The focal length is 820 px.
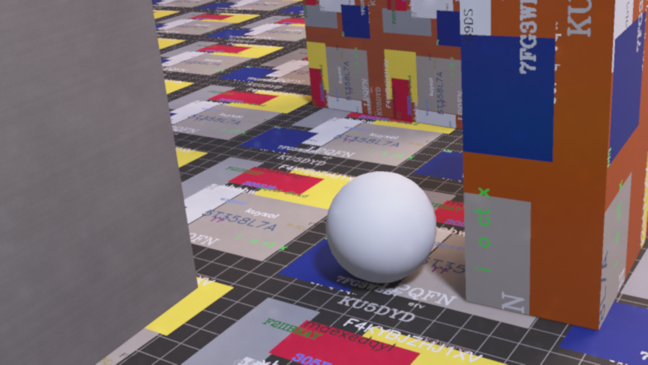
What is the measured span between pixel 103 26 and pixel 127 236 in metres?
0.10

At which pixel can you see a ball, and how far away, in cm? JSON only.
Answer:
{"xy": [381, 227], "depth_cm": 39.2}

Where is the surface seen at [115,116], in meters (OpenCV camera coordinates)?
(-0.094, -0.030, 0.367)

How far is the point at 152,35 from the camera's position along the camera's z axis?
1.251 feet

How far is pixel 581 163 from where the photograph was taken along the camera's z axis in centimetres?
34.2

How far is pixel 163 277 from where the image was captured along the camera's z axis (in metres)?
0.41

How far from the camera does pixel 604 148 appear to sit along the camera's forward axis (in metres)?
0.33

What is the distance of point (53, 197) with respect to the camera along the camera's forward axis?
0.34 meters

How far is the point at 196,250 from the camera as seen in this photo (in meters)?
0.48

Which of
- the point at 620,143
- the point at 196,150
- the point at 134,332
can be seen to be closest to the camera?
the point at 620,143

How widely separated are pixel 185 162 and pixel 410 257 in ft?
0.88

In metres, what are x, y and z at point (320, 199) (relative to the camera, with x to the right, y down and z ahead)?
(-0.002, 0.011, 0.531)

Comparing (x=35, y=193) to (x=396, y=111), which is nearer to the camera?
(x=35, y=193)

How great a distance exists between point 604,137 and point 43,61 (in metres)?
0.23

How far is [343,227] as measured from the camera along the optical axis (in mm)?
399

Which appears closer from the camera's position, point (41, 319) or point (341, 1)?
point (41, 319)

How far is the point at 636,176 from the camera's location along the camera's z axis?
39.3 cm
